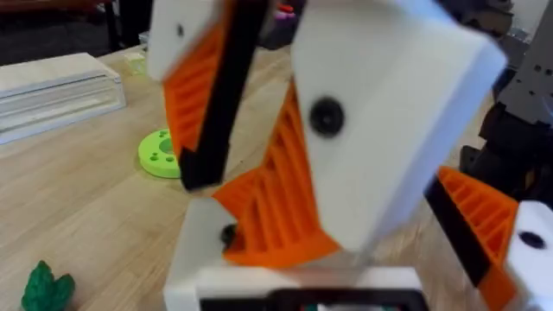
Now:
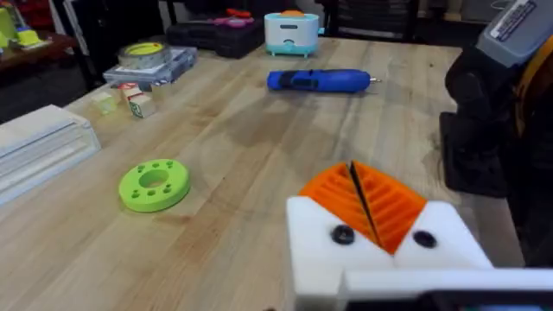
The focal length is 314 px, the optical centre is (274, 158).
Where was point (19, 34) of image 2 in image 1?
out of view
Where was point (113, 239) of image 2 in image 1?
[125, 195]
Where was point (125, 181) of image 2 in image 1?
[145, 143]
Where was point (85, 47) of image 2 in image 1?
[118, 7]
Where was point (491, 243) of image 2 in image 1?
hidden
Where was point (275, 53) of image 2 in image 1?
hidden
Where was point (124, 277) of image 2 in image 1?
[131, 234]
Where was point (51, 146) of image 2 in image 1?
[79, 92]
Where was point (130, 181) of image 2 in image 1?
[150, 144]
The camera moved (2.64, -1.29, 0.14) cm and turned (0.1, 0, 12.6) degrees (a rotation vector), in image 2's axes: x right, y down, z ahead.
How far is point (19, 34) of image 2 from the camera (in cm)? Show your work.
Match in image 1: out of view, so can't triangulate
Depth by eye ≈ 127.0 cm
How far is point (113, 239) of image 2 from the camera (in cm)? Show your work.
Match in image 1: (125, 195)
Lens distortion: small
Without the rotation = (125, 195) rotated by (-0.1, 0, -12.6) degrees = (137, 227)
Shift in x = 137 - 113 = 24 px
Pixels from centre = 137 - 274 = -137 px
Depth = (focal length * move right - pixels from centre * move ahead) / shift = (314 * 2.64 - (-137) * 0.14) / 24 = (828.96 - (-19.18)) / 24 = 848.14 / 24 = 35.3 cm
